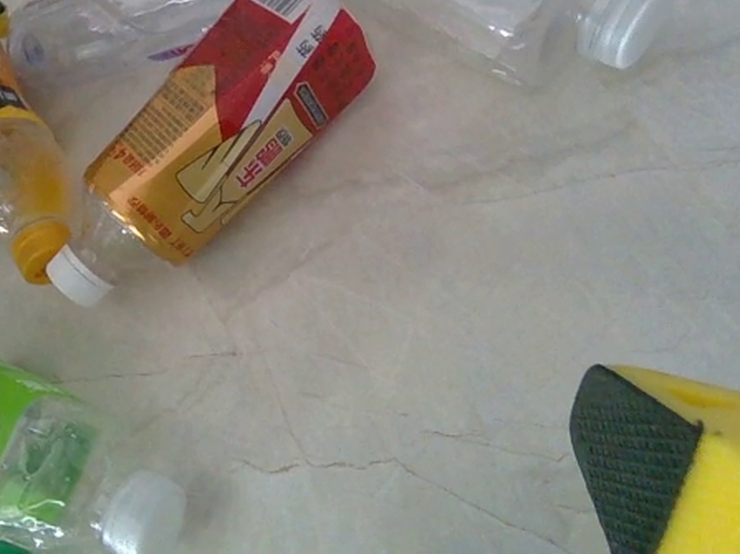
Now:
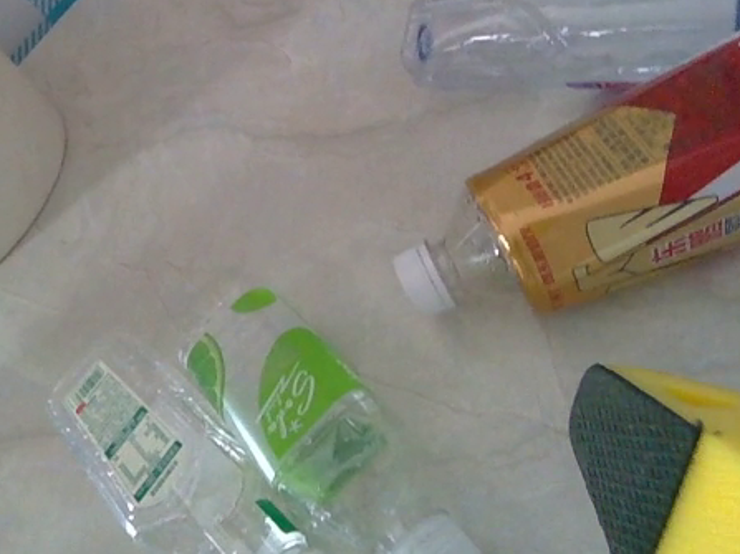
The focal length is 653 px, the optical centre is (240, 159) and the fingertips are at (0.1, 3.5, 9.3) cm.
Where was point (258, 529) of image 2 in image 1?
out of view
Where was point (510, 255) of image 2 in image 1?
[128, 225]
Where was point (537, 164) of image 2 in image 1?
[127, 140]
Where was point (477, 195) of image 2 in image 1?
[90, 184]
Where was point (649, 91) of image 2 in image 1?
[194, 51]
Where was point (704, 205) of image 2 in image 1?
[254, 130]
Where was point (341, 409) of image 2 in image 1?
[25, 422]
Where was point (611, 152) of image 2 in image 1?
[177, 110]
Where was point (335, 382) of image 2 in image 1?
[16, 401]
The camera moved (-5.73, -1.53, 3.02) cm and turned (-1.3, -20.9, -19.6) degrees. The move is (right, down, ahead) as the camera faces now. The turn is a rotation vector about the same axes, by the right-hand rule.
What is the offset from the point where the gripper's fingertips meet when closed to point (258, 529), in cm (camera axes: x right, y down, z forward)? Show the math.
Same point in image 1: out of view, so can't triangulate
Depth: about 26.5 cm
Right of the camera: about 0.7 cm
Down from the camera: about 15.2 cm
Offset = (right, down, depth) - fingertips = (0.7, 15.2, 26.5) - (0.1, 3.5, 9.3) = (0.6, 11.7, 17.2) cm
Between the fingers? no
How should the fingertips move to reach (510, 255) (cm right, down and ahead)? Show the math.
Same point in image 1: (128, 225)
Lens distortion: small
With the camera's turn undone = (128, 225) rotated by (1.3, 20.9, 19.6) degrees = (351, 210)
Shift in x = 351 - 510 = -159 px
Pixels from centre = 351 - 240 = 111 px
Depth = (focal length * move right - pixels from centre * move ahead) / shift = (653 * (-5.73) - 111 * 3.02) / (-159) = (-3741.69 - 335.22) / (-159) = -4076.91 / (-159) = 25.6 cm
Right of the camera = (x - centre x) * depth / focal length = (510 - 240) * 25.6 / 653 = 10.6 cm
Down from the camera = (y - centre y) * depth / focal length = (255 - 159) * 25.6 / 653 = 3.8 cm
Offset = (right, down, depth) - fingertips = (10.6, 3.8, 25.6) - (0.1, 3.5, 9.3) = (10.5, 0.3, 16.3) cm
Between the fingers? no
